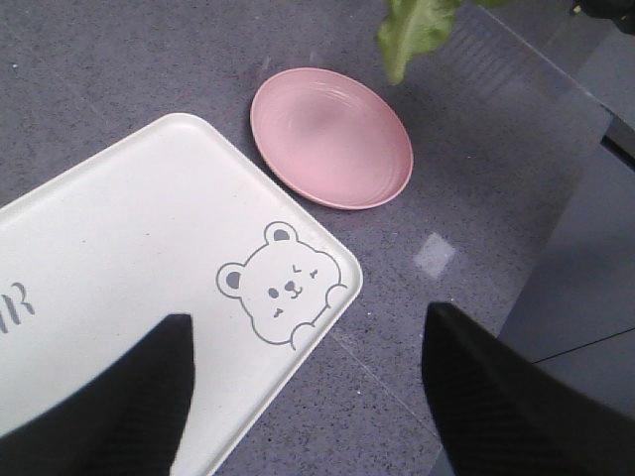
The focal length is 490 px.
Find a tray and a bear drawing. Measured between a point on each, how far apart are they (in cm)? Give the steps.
Tray: at (164, 225), depth ≈ 45.9 cm
Bear drawing: at (283, 287), depth ≈ 47.0 cm
Difference in the image plane ≈ 12.6 cm
Depth difference = 47.0 - 45.9 = 1.1 cm
Distance = sqrt(difference in the image plane^2 + depth difference^2) = sqrt(12.6^2 + 1.1^2) = 12.6 cm
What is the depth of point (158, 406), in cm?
9.2
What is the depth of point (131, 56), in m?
0.56
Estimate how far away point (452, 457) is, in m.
0.10
